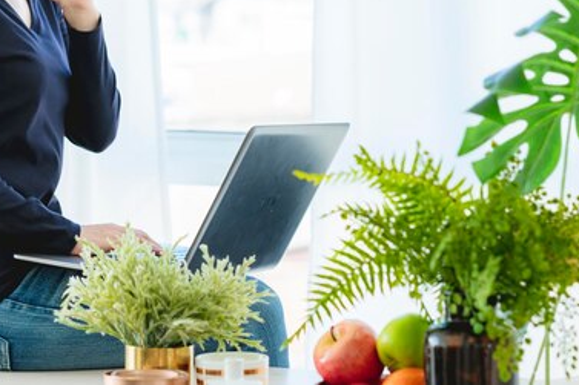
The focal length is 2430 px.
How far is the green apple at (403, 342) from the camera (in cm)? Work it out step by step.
Edges: (403, 314), (403, 369)
Physical span ≈ 5.0 cm
Span in the image = 369 - 314 = 55 px
Distance from the camera = focal length × physical span / span in the image = 2430 × 5.0 / 55 = 220.9 cm
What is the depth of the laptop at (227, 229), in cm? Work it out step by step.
Edges: (70, 270), (343, 122)
Physical span ≈ 33.3 cm
Span in the image = √((343 - 70)² + (270 - 122)²) = 311 px
Distance from the camera = focal length × physical span / span in the image = 2430 × 33.3 / 311 = 260.2 cm
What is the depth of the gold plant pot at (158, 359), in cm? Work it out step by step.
Edges: (124, 359), (193, 359)
Physical span ≈ 6.6 cm
Span in the image = 193 - 124 = 69 px
Distance from the camera = focal length × physical span / span in the image = 2430 × 6.6 / 69 = 232.4 cm
